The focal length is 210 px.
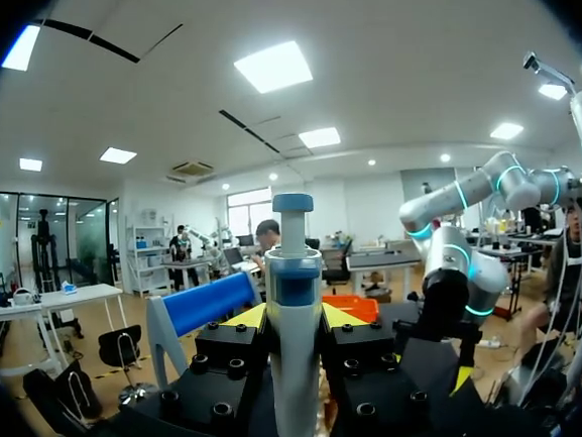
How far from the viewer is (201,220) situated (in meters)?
5.769

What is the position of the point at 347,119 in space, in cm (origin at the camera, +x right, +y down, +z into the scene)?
(81.3, -143.9, 280.5)

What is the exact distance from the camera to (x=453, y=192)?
564 mm

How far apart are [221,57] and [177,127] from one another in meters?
1.413

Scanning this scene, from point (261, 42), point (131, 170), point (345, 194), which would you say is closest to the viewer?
point (261, 42)

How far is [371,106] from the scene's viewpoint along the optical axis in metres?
2.439

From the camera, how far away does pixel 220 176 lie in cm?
480.2

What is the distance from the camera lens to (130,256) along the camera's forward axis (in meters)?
3.668

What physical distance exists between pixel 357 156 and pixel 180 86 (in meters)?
3.509

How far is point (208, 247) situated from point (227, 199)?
11.411ft

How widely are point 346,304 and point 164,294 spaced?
4225mm

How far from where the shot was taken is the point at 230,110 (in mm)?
2343

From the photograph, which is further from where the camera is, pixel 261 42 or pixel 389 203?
pixel 389 203

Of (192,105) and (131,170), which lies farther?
(131,170)

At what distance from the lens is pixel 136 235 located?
3.800m

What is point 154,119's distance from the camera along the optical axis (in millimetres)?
2117

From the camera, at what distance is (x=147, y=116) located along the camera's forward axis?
2007 millimetres

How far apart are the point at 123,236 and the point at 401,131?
591.7cm

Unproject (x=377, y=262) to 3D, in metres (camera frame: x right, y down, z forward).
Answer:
(0.864, 0.439, 1.985)

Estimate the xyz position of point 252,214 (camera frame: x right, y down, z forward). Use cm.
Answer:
(-107.3, -11.4, 596.5)

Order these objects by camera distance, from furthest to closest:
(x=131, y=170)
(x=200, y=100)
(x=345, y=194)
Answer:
(x=345, y=194) > (x=131, y=170) > (x=200, y=100)

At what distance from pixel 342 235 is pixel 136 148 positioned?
4.236 meters
